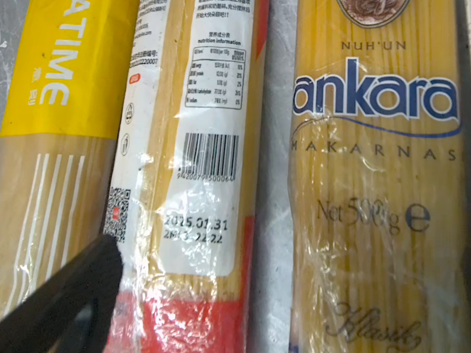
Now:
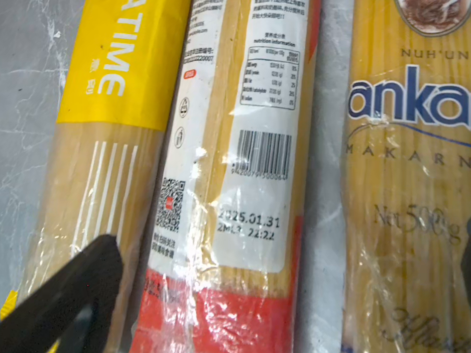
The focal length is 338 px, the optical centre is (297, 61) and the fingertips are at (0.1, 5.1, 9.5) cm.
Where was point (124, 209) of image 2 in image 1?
[71, 222]
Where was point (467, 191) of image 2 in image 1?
[406, 180]
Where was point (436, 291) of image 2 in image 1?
[377, 283]
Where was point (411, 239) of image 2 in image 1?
[353, 232]
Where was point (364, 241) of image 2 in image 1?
[308, 237]
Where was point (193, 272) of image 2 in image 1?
[140, 282]
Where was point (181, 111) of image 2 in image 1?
[126, 117]
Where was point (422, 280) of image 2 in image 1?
[364, 273]
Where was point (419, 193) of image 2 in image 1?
[360, 185]
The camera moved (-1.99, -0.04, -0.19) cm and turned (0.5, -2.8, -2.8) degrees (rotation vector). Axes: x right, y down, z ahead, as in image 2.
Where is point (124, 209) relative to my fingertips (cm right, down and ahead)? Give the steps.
Match in image 1: (71, 222)
Lens distortion: small
Corrected for the turn = (71, 222) rotated by (-0.5, 2.8, 2.8) degrees = (86, 210)
Parallax in x = 86 - 124 = -38 px
Pixels from centre = 86 - 297 = -211 px
Depth = (focal length * move right - pixels from centre * move ahead) / parallax = (338 * (-1.99) - (-211) * (-0.19)) / (-38) = (-672.62 - 40.09) / (-38) = -712.71 / (-38) = 18.8 cm
Right of the camera ≈ -9.6 cm
Down from the camera ≈ 7.7 cm
Offset = (right, down, depth) - fingertips = (-9.6, 7.7, 18.8) - (0.1, 5.1, 9.5) = (-9.7, 2.6, 9.3) cm
Between the fingers? no
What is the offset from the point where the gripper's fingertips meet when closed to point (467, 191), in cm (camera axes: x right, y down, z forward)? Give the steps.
Match in image 1: (406, 180)
Lens distortion: small
Corrected for the turn = (406, 180) rotated by (-0.5, 2.8, 2.8) degrees = (419, 191)
Parallax in x = 419 - 467 = -48 px
Pixels from centre = 419 - 297 = 122 px
Depth = (focal length * move right - pixels from centre * move ahead) / parallax = (338 * (-1.99) - 122 * (-0.19)) / (-48) = (-672.62 - (-23.18)) / (-48) = -649.44 / (-48) = 13.5 cm
Right of the camera ≈ 6.8 cm
Down from the camera ≈ 4.8 cm
Offset = (right, down, depth) - fingertips = (6.8, 4.8, 13.5) - (0.1, 5.1, 9.5) = (6.7, -0.3, 4.0) cm
Between the fingers? no
